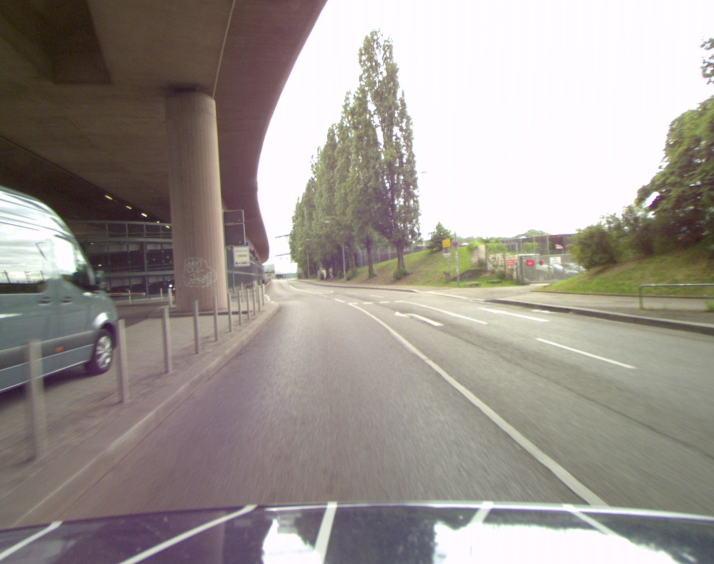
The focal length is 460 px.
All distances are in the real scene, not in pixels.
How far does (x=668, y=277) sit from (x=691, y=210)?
277 centimetres

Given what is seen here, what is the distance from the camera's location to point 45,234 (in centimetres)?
566

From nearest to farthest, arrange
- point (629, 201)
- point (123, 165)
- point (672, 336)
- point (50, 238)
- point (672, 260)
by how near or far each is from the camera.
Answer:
point (50, 238), point (672, 336), point (672, 260), point (629, 201), point (123, 165)

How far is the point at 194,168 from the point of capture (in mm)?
17266

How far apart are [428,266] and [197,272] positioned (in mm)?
31395

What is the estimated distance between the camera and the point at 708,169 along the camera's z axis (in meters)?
15.2

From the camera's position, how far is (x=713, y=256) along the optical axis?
16593mm

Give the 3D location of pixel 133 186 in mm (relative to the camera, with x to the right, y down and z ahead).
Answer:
(-17177, -7314, 34014)

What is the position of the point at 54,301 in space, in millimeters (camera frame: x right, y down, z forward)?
(-3885, 248, 5680)

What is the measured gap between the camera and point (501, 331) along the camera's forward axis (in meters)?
12.3

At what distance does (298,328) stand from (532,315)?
8230mm

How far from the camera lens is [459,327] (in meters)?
13.3

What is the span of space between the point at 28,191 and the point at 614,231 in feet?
145

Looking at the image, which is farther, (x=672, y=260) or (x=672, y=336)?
(x=672, y=260)

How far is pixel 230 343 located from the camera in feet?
32.3

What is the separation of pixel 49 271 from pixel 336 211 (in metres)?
60.2

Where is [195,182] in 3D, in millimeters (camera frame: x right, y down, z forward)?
(-6257, -3826, 17279)

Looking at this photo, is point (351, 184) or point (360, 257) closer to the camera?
point (351, 184)

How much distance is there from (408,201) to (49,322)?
4160 cm

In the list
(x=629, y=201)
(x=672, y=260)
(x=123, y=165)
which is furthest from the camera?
(x=123, y=165)

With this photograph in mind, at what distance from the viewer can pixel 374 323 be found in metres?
14.9

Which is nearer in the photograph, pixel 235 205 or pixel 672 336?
pixel 672 336

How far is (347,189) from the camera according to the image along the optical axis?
2145 inches
